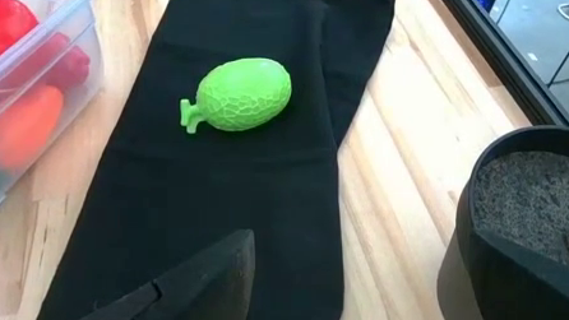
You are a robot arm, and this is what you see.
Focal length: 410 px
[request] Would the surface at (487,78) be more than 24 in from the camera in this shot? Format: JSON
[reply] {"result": false}
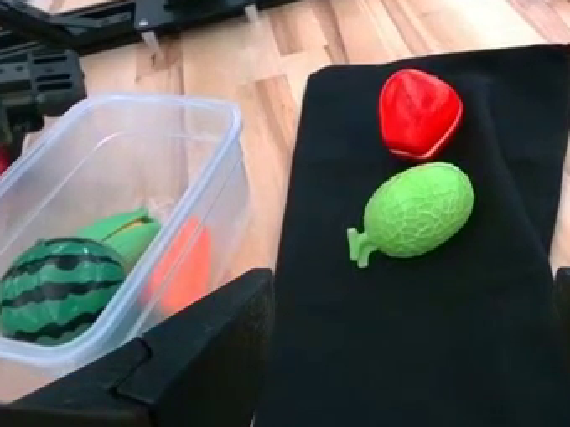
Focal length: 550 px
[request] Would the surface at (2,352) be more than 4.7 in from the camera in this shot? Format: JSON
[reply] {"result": true}
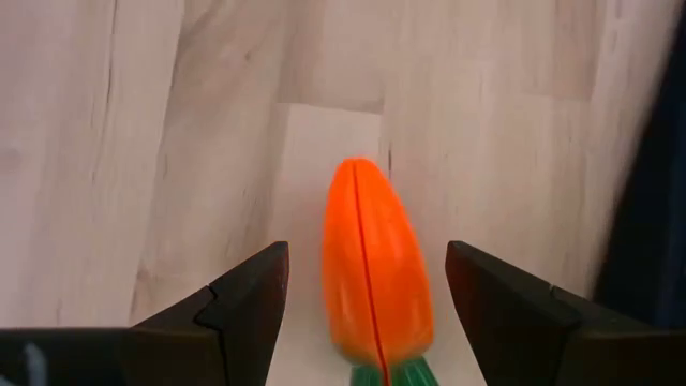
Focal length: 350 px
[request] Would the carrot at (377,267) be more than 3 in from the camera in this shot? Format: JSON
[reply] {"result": true}
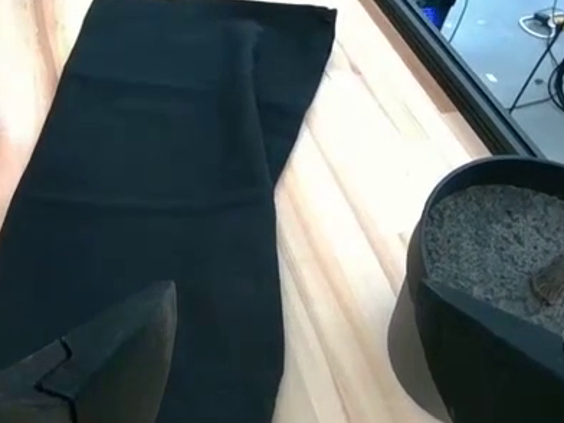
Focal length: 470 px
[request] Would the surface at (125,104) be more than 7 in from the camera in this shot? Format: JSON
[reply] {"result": true}
